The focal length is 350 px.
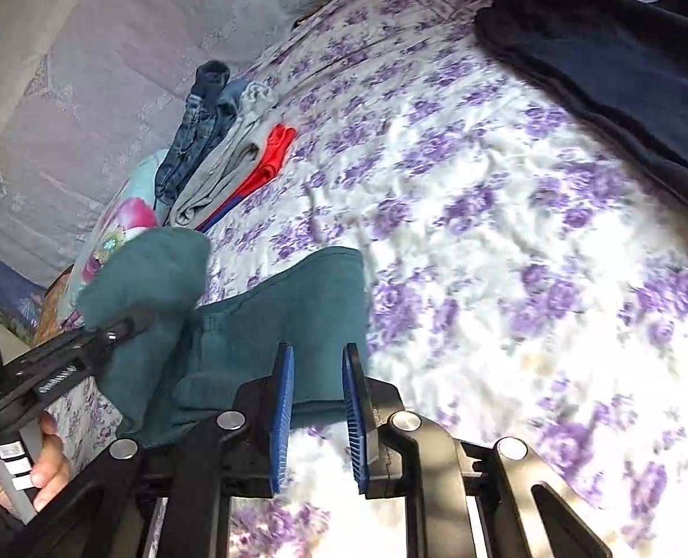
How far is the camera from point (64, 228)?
93.6cm

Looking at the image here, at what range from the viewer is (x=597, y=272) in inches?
5.95

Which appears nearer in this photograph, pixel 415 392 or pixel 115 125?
pixel 415 392

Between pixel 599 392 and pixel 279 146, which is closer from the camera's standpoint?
pixel 599 392

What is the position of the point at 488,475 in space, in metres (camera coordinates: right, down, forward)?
(0.034, 0.045, 0.067)

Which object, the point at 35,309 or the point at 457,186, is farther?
the point at 35,309

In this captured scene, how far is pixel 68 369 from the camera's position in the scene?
5.93 inches

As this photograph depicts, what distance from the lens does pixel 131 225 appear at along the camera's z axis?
0.65 metres

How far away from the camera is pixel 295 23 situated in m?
0.62

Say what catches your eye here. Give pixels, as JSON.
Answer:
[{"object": "pants", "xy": [290, 309]}]

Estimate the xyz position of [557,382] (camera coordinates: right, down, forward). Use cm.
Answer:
(10.0, 4.9, 13.8)

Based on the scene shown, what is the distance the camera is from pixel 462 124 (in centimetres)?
30.1

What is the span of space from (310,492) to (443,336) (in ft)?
0.39

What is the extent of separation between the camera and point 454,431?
157 mm

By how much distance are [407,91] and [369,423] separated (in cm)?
44.1

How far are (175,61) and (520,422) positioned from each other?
0.94m

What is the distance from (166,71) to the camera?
690mm

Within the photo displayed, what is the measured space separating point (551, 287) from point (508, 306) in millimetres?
27
